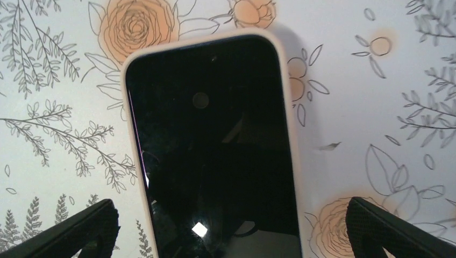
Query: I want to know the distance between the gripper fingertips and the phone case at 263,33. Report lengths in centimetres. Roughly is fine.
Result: 8
